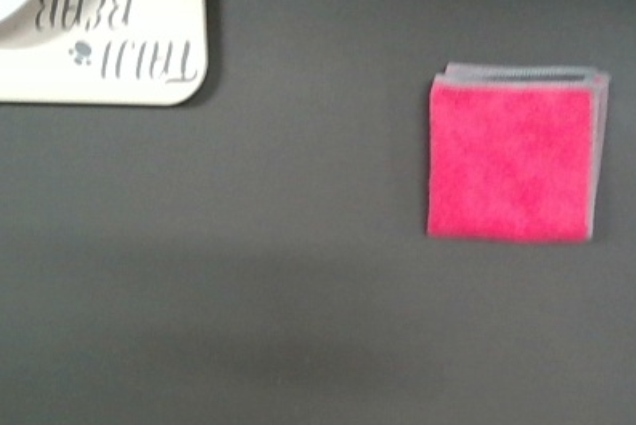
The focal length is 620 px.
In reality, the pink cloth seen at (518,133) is 12.0 centimetres wide.
